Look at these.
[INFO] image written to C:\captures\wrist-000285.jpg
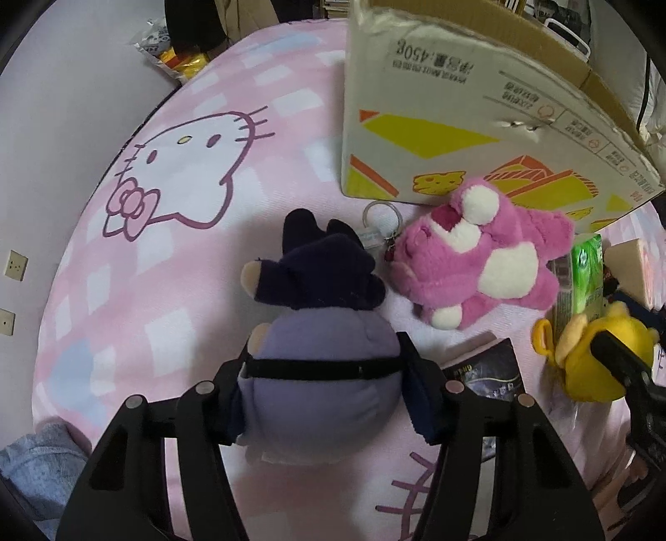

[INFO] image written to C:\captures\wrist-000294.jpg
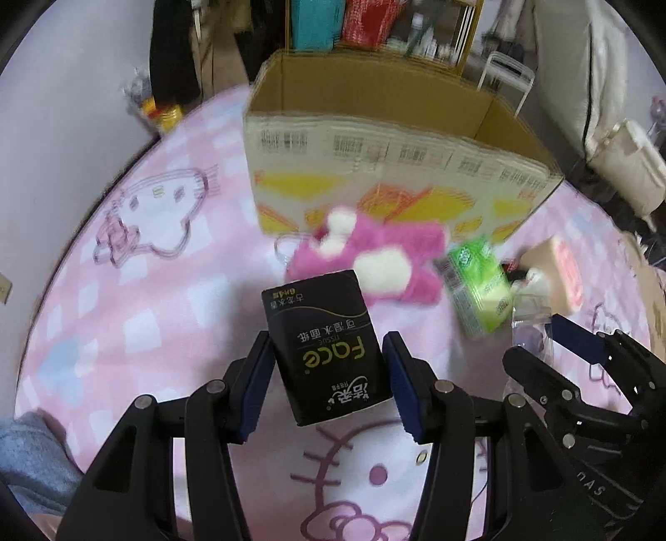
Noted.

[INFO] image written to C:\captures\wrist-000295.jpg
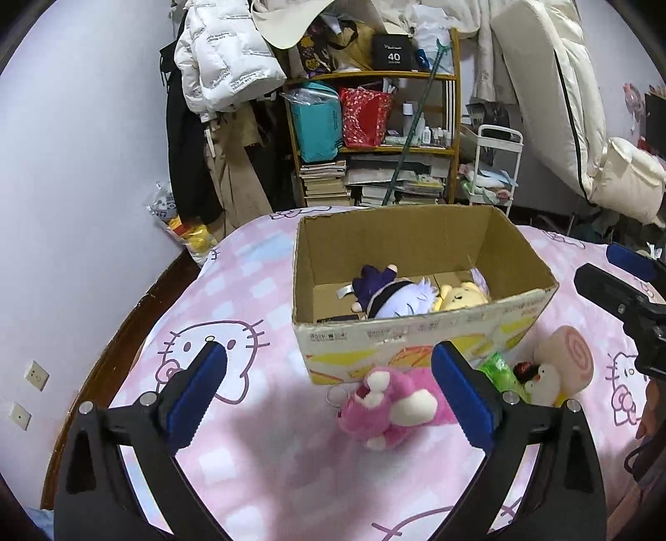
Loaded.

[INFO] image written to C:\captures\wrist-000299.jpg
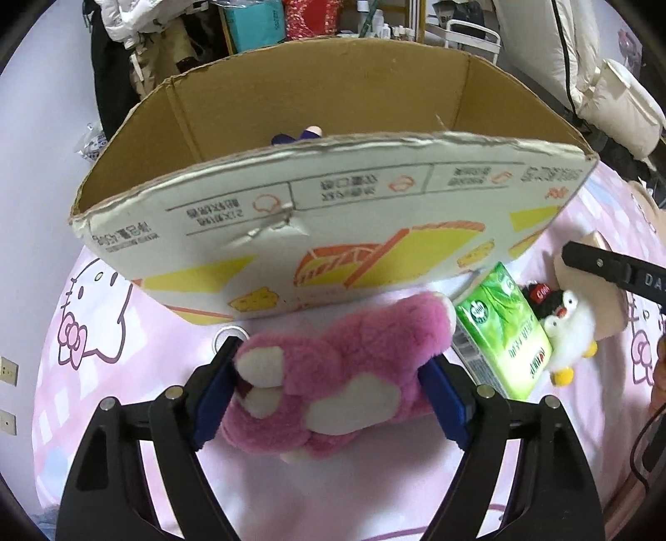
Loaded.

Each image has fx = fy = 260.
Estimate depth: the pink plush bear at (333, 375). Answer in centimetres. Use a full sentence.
From the lens, the pink plush bear at (333, 375) is about 8.9 centimetres away.

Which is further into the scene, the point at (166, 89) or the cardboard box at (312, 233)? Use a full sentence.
Of the point at (166, 89) and the cardboard box at (312, 233), the one sitting further away is the point at (166, 89).

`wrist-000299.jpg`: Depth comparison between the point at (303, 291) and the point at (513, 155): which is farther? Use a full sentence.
Of the pair the point at (303, 291) and the point at (513, 155), the one farther out is the point at (303, 291).

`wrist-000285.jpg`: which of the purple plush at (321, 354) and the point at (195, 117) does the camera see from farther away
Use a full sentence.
Of the purple plush at (321, 354) and the point at (195, 117), the one sitting further away is the point at (195, 117).

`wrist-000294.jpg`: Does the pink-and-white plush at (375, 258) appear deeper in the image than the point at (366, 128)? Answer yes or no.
Yes

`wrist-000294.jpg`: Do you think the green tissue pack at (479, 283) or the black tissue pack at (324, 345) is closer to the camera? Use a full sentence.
Between the green tissue pack at (479, 283) and the black tissue pack at (324, 345), the lens is nearest to the black tissue pack.

